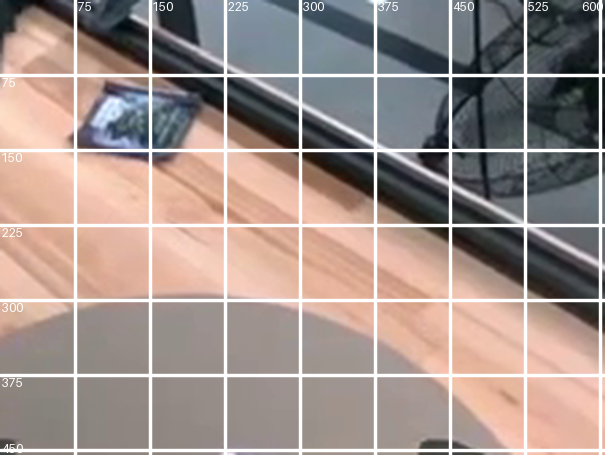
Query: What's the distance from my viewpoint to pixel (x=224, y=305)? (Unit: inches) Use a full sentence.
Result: The distance between the lens and pixel (x=224, y=305) is 19.6 inches.
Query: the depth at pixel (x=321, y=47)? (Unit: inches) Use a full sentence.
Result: From the look of it, pixel (x=321, y=47) is 81.9 inches from the camera.
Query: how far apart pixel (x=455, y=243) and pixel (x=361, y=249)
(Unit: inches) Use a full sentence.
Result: The Euclidean distance from pixel (x=455, y=243) to pixel (x=361, y=249) measures 2.1 inches.
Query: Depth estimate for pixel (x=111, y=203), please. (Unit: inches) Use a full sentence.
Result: Relative to the camera, pixel (x=111, y=203) sits at a depth of 22.0 inches.
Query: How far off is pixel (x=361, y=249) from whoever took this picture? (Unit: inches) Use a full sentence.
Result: The camera depth at pixel (x=361, y=249) is 20.7 inches.
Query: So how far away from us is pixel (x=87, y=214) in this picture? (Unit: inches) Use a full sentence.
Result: Pixel (x=87, y=214) has a depth from the camera of 21.8 inches.
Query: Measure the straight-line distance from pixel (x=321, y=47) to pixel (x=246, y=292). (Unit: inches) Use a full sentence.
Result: The distance separating pixel (x=321, y=47) and pixel (x=246, y=292) is roughly 64.5 inches.
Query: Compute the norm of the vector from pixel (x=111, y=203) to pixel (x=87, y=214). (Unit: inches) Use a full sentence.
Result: The distance from pixel (x=111, y=203) to pixel (x=87, y=214) is 0.7 inches.
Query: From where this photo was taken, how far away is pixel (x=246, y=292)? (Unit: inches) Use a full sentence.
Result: The camera is separated from pixel (x=246, y=292) by 19.9 inches.
